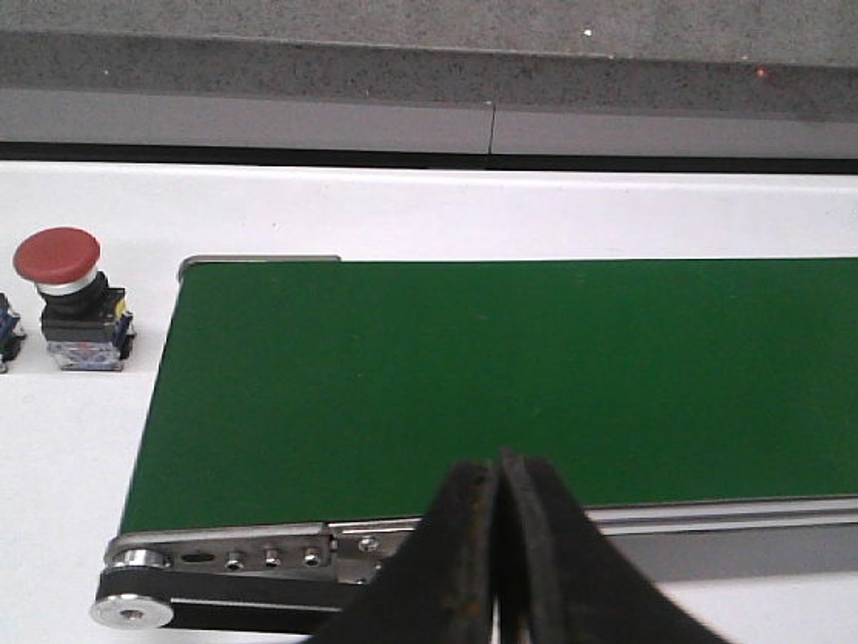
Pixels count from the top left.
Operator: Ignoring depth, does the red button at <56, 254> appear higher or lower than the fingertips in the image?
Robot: higher
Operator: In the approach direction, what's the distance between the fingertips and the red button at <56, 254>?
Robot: approximately 10.6 in
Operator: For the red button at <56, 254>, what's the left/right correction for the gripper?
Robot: left: 8.2 in
